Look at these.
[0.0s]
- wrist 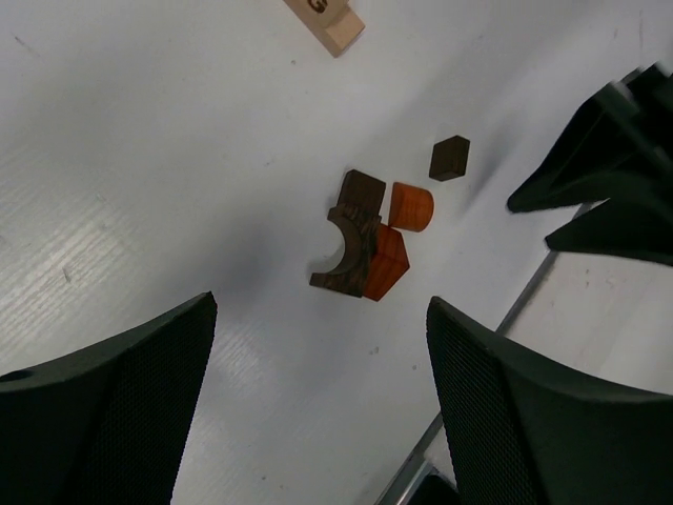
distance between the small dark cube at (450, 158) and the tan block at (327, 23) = 13.3 cm
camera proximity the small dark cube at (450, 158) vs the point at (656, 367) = the small dark cube at (450, 158)
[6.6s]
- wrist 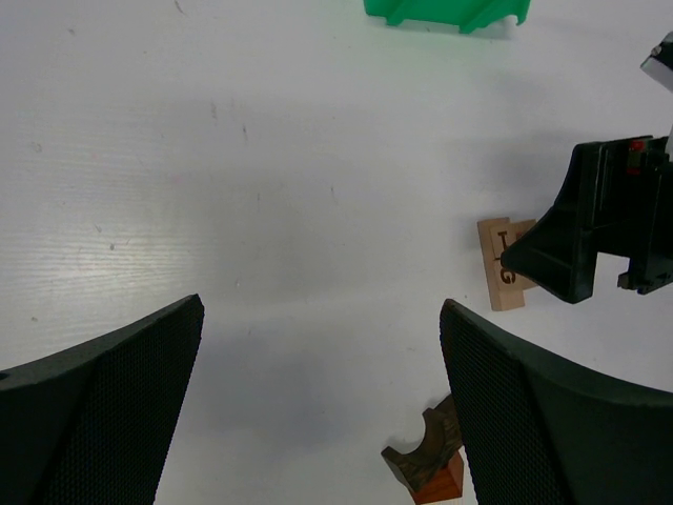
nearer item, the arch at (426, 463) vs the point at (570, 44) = the arch at (426, 463)
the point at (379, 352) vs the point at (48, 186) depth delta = 7.6 cm
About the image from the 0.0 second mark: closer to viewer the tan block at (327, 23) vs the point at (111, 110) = the point at (111, 110)
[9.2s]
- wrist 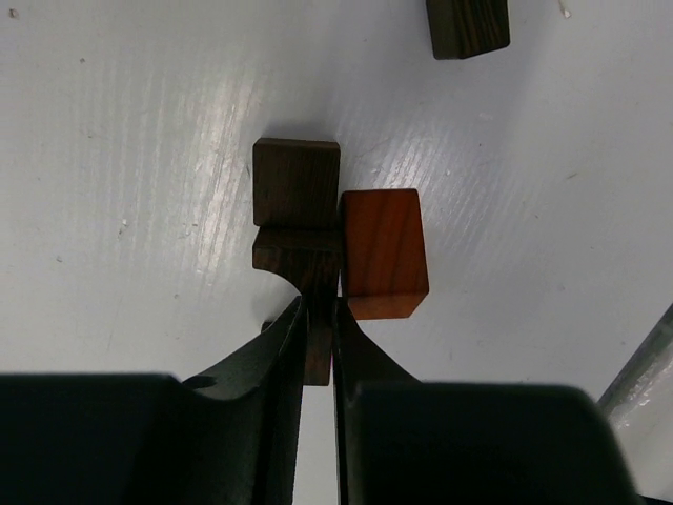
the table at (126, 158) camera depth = 15.1 cm
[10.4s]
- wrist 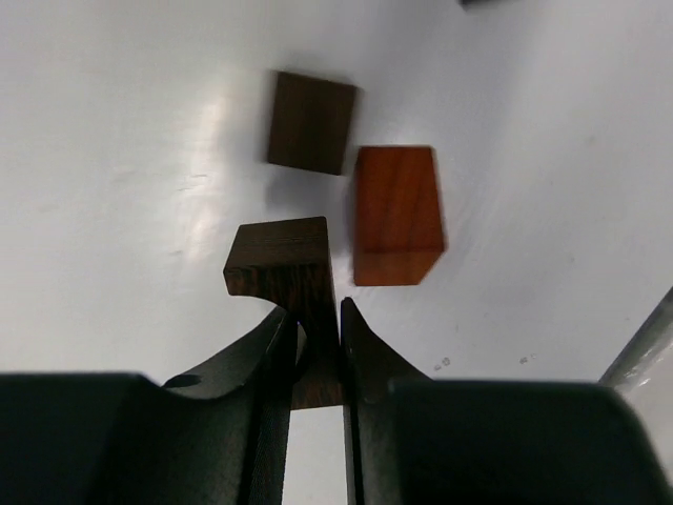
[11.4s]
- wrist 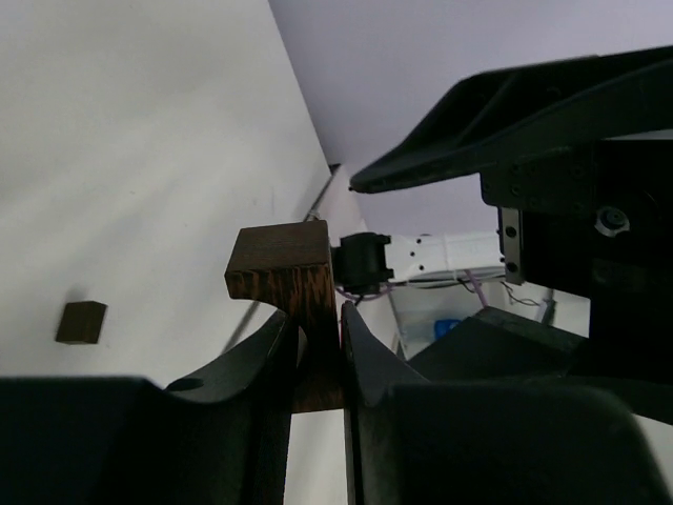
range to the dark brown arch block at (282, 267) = 11.5 cm
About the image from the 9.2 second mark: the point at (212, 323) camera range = 18.3 cm
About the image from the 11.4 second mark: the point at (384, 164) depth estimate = 14.8 cm
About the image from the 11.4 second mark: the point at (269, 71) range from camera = 64.3 cm
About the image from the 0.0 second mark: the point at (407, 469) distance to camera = 32.9 cm
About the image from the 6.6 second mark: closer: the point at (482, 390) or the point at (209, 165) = the point at (482, 390)
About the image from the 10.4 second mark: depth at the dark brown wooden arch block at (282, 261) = 11.5 cm
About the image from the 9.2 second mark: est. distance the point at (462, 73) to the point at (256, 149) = 7.6 cm
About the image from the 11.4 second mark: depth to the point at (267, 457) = 7.7 cm
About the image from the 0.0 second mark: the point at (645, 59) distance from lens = 45.9 cm
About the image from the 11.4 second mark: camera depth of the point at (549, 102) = 15.2 cm
